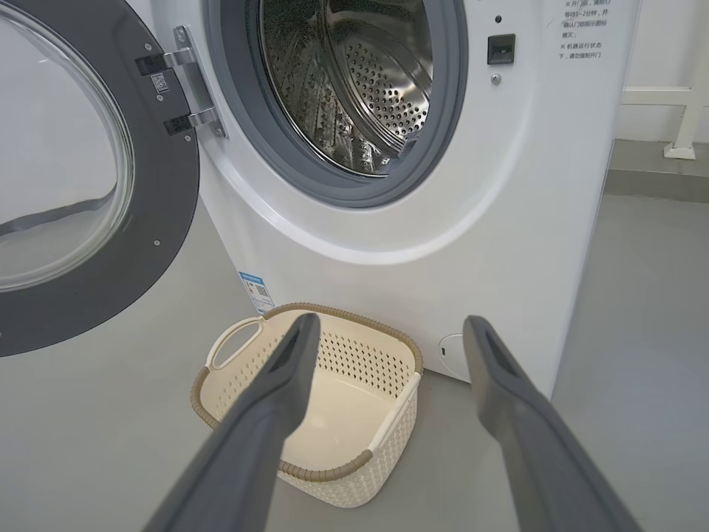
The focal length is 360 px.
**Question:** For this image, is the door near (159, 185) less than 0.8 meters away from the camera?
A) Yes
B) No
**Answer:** A

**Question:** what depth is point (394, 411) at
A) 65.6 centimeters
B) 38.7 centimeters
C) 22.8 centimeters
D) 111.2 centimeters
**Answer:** B

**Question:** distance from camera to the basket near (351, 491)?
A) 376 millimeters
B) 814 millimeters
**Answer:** A

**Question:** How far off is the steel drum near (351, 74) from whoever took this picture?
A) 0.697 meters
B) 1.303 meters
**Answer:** A

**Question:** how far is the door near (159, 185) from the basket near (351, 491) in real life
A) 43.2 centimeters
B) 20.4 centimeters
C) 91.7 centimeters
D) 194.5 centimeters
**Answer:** A

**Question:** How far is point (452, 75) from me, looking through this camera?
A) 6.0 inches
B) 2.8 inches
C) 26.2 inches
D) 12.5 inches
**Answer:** D

